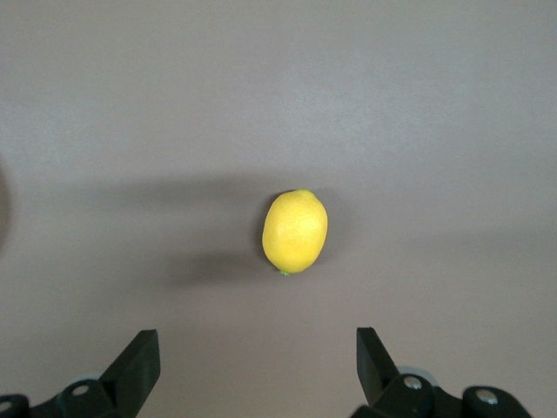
To aim straight at the lemon, how far up or down in the gripper's own frame should the gripper travel, in millimetres? Answer in JSON. Positive means down. -> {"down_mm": -23}
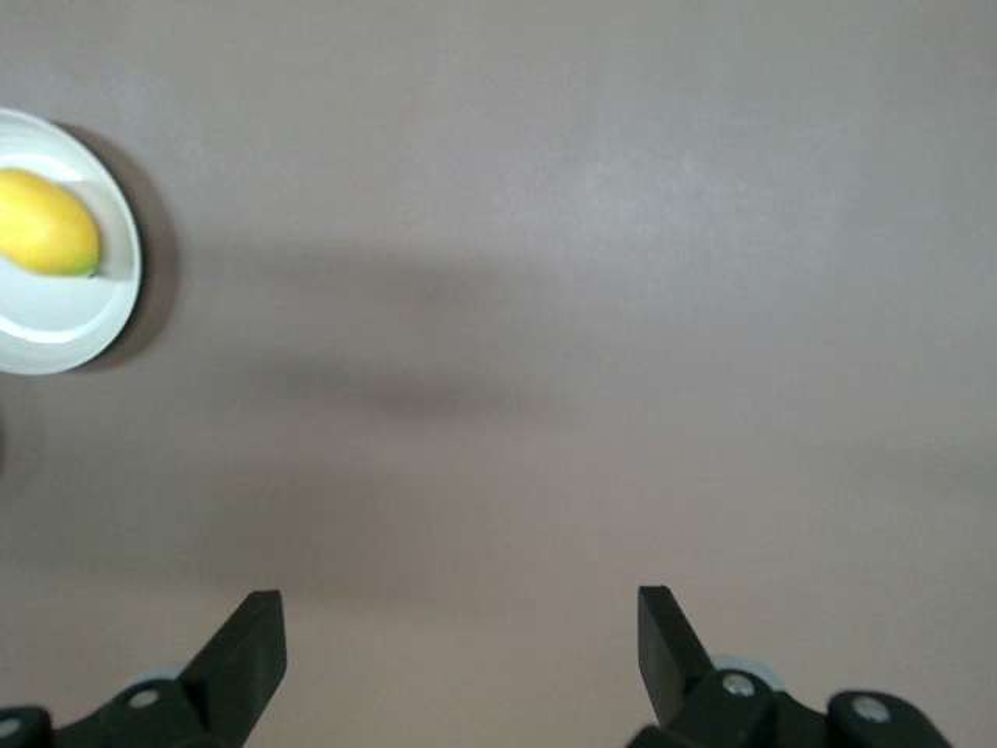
To aim straight at the lemon, how far up or down in the gripper's own frame should the gripper travel, in millimetres? Answer in JSON. Count down as positive. -> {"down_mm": -127}
